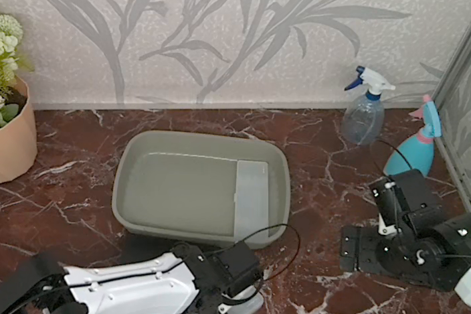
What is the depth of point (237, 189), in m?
1.052
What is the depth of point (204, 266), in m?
0.644
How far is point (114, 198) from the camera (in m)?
0.992
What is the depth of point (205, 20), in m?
1.092
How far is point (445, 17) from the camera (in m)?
1.085
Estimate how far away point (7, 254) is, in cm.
98.7
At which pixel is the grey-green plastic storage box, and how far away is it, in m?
(178, 185), 1.114 m
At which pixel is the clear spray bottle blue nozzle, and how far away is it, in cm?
(363, 120), 116.7 cm
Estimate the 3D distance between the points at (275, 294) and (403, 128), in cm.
55.3
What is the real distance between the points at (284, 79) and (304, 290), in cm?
52.4
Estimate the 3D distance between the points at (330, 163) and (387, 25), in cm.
33.5
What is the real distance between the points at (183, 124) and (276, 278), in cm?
43.9
